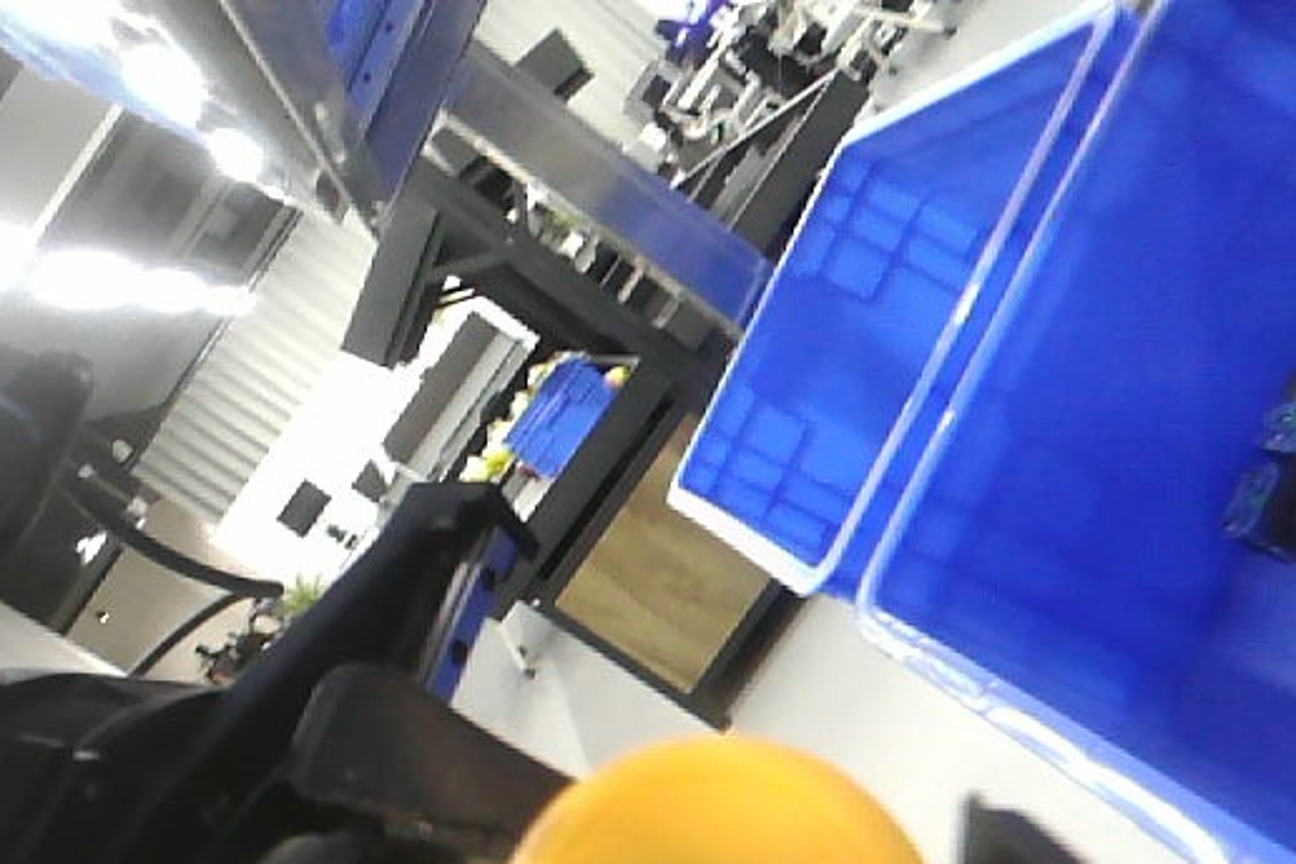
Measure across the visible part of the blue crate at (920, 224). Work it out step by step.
Real size ≈ 31.4 cm
Edges: (751, 555), (1007, 54)
Size in pixels = √((1007 - 751)² + (555 - 54)²) = 563 px
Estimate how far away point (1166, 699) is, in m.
0.58
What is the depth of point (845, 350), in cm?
98.4
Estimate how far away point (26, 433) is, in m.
0.17
